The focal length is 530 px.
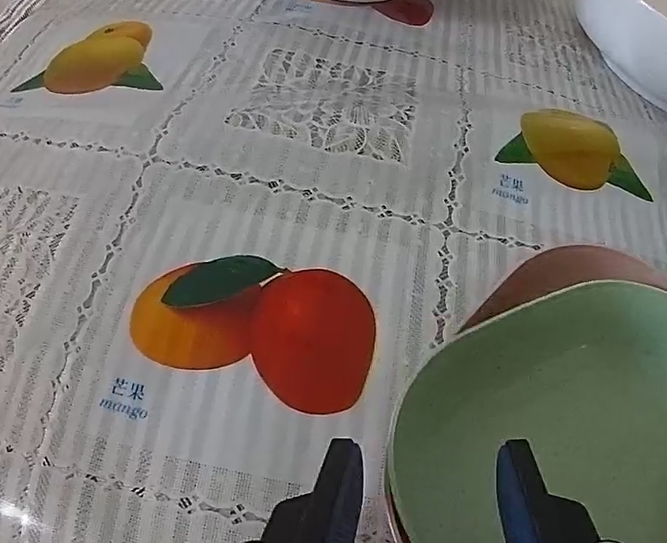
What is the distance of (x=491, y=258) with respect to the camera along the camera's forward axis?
20.1 cm

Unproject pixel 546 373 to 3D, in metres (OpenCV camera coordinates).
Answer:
(0.056, 0.027, 0.131)

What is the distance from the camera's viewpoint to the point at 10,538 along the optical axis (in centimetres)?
12.9

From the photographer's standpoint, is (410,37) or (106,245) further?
(410,37)

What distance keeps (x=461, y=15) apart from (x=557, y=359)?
0.260 m

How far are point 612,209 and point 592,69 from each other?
0.131 metres

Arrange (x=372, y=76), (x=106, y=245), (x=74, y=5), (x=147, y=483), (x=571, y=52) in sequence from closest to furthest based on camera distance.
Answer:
(x=147, y=483) < (x=106, y=245) < (x=372, y=76) < (x=74, y=5) < (x=571, y=52)

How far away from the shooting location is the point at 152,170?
209 millimetres

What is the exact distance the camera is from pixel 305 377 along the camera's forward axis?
168mm

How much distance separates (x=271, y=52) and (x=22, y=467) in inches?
8.59

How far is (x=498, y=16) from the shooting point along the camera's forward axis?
1.043 feet

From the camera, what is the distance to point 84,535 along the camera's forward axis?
13.3 cm

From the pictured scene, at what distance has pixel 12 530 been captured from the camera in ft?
0.426

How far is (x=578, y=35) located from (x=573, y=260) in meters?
0.252

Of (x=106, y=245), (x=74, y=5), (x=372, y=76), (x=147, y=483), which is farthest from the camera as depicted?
(x=74, y=5)

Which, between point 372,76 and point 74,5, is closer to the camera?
point 372,76

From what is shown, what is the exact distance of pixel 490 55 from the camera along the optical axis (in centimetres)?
28.6

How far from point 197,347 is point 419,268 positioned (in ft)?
0.278

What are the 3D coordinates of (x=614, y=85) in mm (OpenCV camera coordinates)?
(173, -124, 293)

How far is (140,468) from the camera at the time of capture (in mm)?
147

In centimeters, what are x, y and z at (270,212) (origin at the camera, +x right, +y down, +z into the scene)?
(-2.4, -2.2, 20.2)

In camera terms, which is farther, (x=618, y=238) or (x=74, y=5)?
(x=74, y=5)

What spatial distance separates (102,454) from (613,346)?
0.156 m
